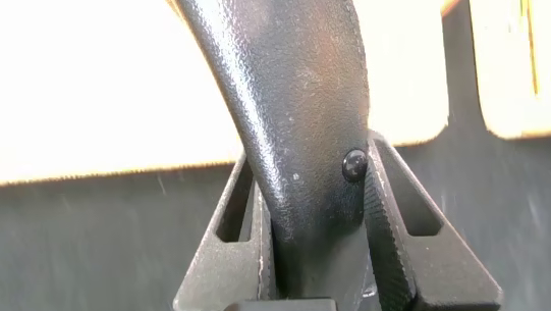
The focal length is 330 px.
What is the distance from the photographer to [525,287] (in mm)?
303

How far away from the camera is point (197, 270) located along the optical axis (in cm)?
7.7

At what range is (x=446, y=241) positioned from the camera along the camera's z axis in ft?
0.262

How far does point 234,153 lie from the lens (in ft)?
0.878

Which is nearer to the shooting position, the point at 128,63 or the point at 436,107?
the point at 436,107

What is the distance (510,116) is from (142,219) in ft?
1.099

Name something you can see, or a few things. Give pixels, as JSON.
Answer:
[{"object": "black pouch", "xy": [293, 100]}]

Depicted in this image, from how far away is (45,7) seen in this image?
0.257 metres

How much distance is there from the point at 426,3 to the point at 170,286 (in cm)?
29.9

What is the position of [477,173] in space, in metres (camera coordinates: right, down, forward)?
(0.192, 0.017, 0.304)

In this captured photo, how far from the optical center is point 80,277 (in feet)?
0.841

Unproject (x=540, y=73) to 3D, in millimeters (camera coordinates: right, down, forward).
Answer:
(247, -76, 293)

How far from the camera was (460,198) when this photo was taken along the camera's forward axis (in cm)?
30.1

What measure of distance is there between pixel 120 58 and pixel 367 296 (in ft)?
0.930

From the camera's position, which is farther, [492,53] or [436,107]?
[492,53]

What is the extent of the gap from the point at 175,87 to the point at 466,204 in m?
0.281

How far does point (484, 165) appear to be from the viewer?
30.6cm

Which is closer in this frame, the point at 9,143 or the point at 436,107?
the point at 436,107
